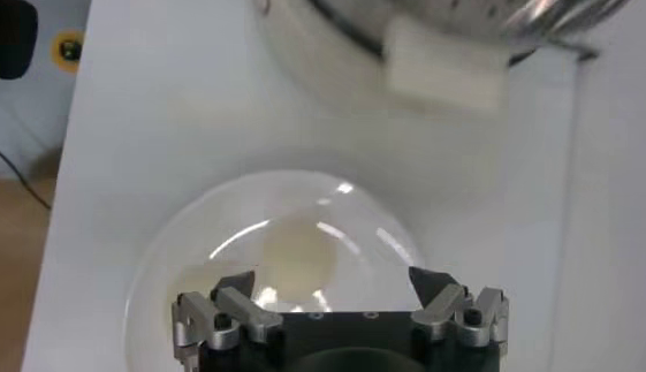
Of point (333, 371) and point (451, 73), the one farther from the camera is point (451, 73).
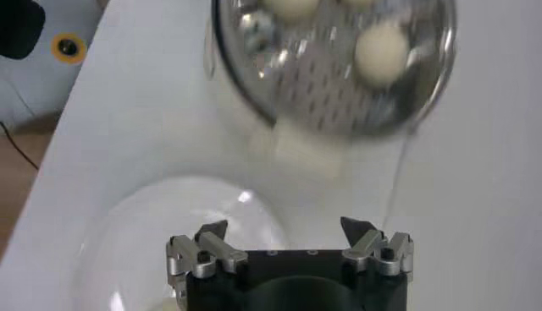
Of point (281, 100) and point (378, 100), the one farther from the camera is point (378, 100).
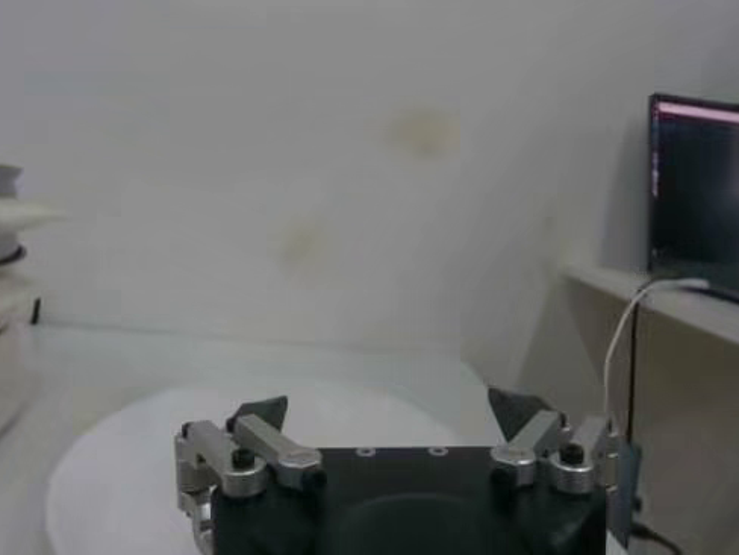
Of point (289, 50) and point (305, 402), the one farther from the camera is point (289, 50).
